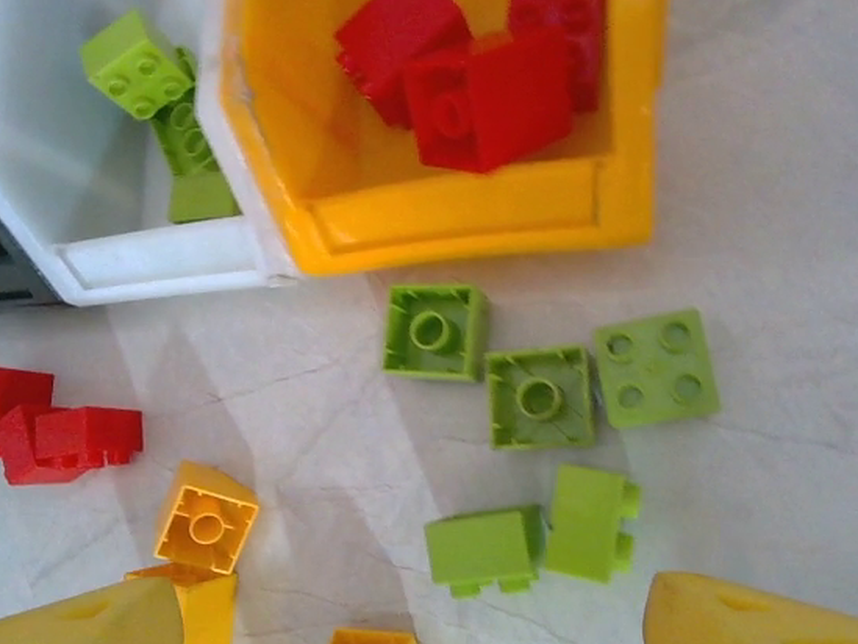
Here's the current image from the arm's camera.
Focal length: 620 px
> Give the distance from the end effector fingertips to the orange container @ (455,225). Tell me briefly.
Estimated at 0.133 m.
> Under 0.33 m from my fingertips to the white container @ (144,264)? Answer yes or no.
Yes
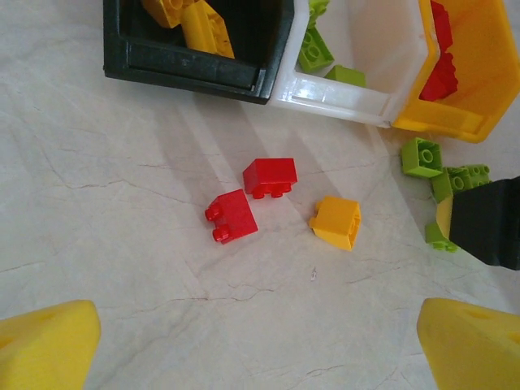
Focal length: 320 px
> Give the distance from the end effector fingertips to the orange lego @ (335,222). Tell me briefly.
Estimated at 0.171 m.
